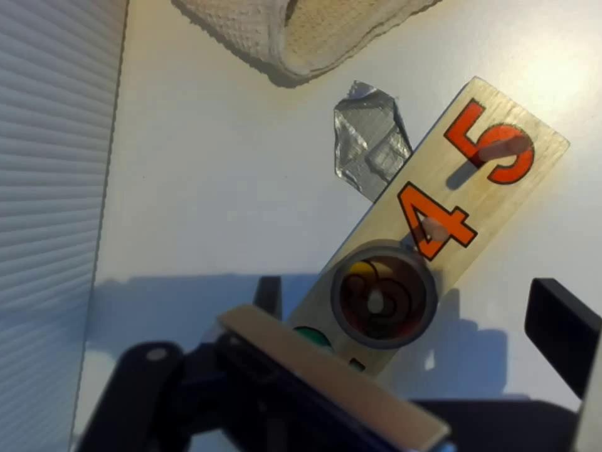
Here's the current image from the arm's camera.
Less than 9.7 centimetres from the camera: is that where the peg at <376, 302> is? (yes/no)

no

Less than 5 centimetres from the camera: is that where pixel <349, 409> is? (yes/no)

no

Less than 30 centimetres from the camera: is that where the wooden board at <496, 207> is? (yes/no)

yes

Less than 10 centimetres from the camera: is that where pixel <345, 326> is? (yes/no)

no

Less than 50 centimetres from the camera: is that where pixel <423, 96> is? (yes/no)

yes

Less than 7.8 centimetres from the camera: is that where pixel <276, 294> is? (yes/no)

no

